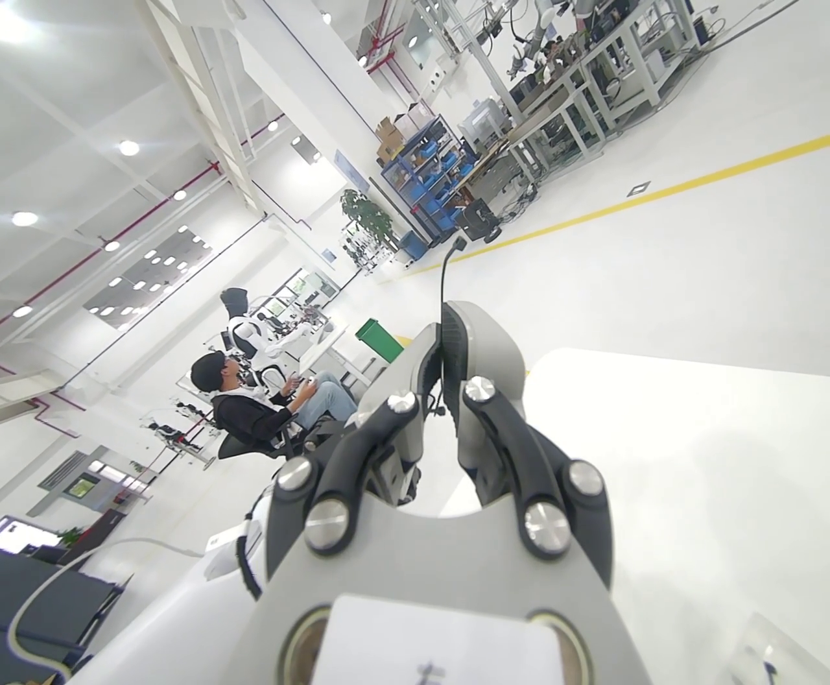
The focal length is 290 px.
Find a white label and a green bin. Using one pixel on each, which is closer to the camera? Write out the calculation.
White label: at (441, 643), depth ≈ 4.4 cm
Green bin: at (380, 340), depth ≈ 266.7 cm
Comparison: 4.4 < 266.7
Answer: white label
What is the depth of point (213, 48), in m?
3.874
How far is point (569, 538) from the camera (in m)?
0.056
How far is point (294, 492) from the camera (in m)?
0.067
